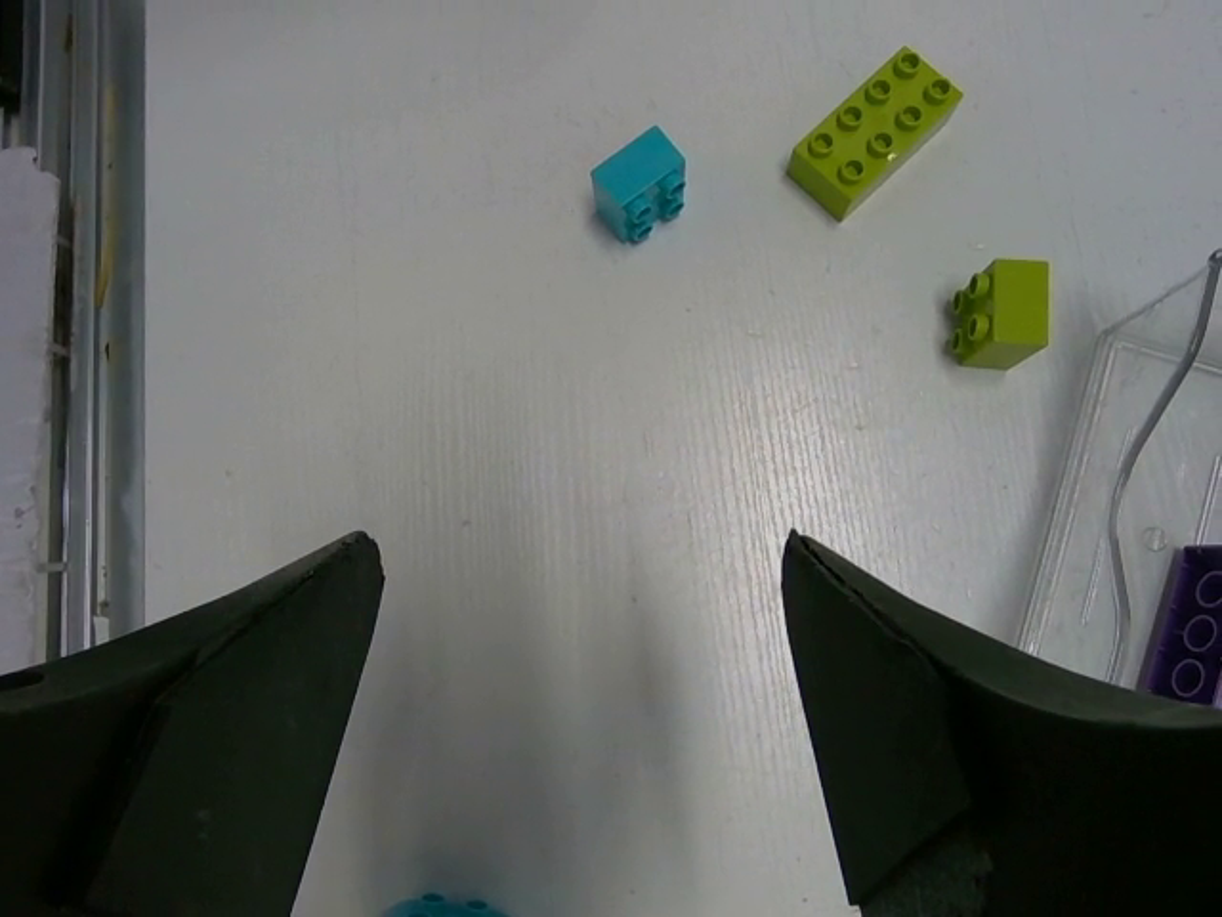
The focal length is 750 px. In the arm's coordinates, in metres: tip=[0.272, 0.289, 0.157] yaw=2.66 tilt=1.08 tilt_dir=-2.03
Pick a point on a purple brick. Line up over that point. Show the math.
Purple brick: at (1186, 640)
Spot straight below the gripper: (609, 583)
Error right in the picture ~ 0.207 m
Error up in the picture ~ -0.020 m
Picture right, in the arm's axes = (cos(yaw), sin(yaw)) = (cos(2.66), sin(2.66)) = (-0.886, 0.463)
Picture up, in the arm's axes = (-sin(yaw), cos(yaw)) = (-0.463, -0.886)
Move = error right * picture right + error up * picture up = 0.207 * (-0.886, 0.463) + (-0.020) * (-0.463, -0.886) = (-0.174, 0.114) m
Goal = tip + move = (0.272, 0.289) + (-0.174, 0.114) = (0.098, 0.403) m
Distance to move = sqrt((-0.174)**2 + 0.114**2) = 0.208 m
Lined up before moving (within 0.02 m)? 0.208 >= 0.02, so no
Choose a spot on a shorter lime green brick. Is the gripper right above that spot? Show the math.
Shorter lime green brick: at (1003, 306)
Spot straight below the gripper: (609, 583)
Error right in the picture ~ 0.141 m
Error up in the picture ~ 0.096 m
Picture right, in the arm's axes = (cos(yaw), sin(yaw)) = (cos(2.66), sin(2.66)) = (-0.886, 0.463)
Picture up, in the arm's axes = (-sin(yaw), cos(yaw)) = (-0.463, -0.886)
Move = error right * picture right + error up * picture up = 0.141 * (-0.886, 0.463) + 0.096 * (-0.463, -0.886) = (-0.169, -0.020) m
Goal = tip + move = (0.272, 0.289) + (-0.169, -0.020) = (0.103, 0.269) m
Distance to move = sqrt((-0.169)**2 + (-0.020)**2) = 0.170 m
Lined up (within 0.02 m)? 0.170 >= 0.02, so no
